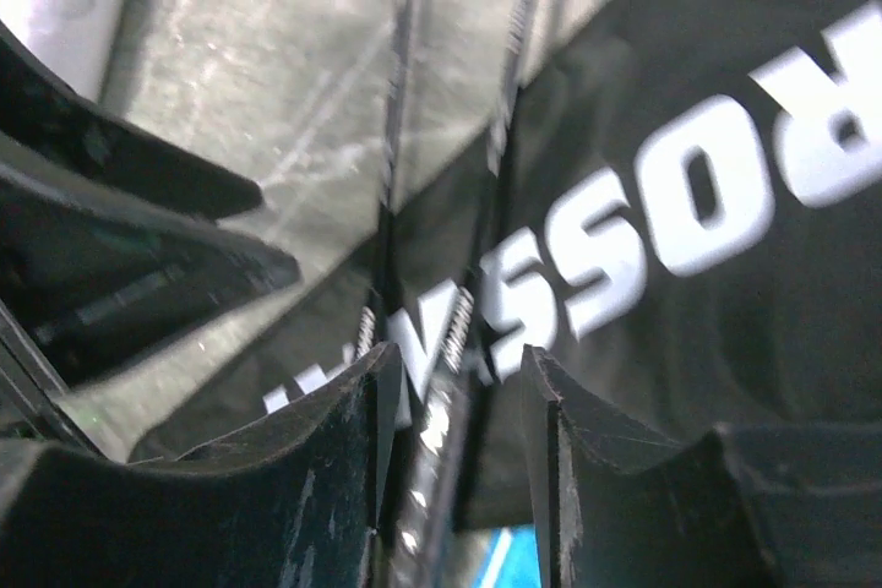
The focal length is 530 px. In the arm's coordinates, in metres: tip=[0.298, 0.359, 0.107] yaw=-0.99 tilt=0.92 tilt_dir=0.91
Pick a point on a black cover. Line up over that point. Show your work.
Black cover: at (790, 311)
Going straight down, the gripper lands at: (544, 333)
Offset right in the picture ≈ 0.090 m
Offset up in the picture ≈ 0.011 m
Picture right, in the arm's axes = (cos(yaw), sin(yaw)) = (cos(-0.99), sin(-0.99)) = (0.549, -0.836)
Picture up, in the arm's axes = (-sin(yaw), cos(yaw)) = (0.836, 0.549)
Move = offset right * picture right + offset up * picture up = 0.090 * (0.549, -0.836) + 0.011 * (0.836, 0.549) = (0.059, -0.069) m
Target = tip + move = (0.298, 0.359) + (0.059, -0.069) = (0.357, 0.290) m
Length of the move = sqrt(0.059^2 + (-0.069)^2) = 0.091 m
Lined up to begin with (within 0.02 m)? 0.091 >= 0.02, so no
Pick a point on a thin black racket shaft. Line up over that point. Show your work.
Thin black racket shaft: at (426, 507)
Going straight down, the gripper lands at: (544, 333)
Offset right in the picture ≈ -0.051 m
Offset up in the picture ≈ -0.078 m
Picture right, in the arm's axes = (cos(yaw), sin(yaw)) = (cos(-0.99), sin(-0.99)) = (0.549, -0.836)
Picture up, in the arm's axes = (-sin(yaw), cos(yaw)) = (0.836, 0.549)
Move = offset right * picture right + offset up * picture up = -0.051 * (0.549, -0.836) + (-0.078) * (0.836, 0.549) = (-0.093, 0.000) m
Target = tip + move = (0.298, 0.359) + (-0.093, 0.000) = (0.205, 0.359) m
Length of the move = sqrt((-0.093)^2 + 0.000^2) = 0.093 m
Lined up to begin with (within 0.02 m)? 0.093 >= 0.02, so no
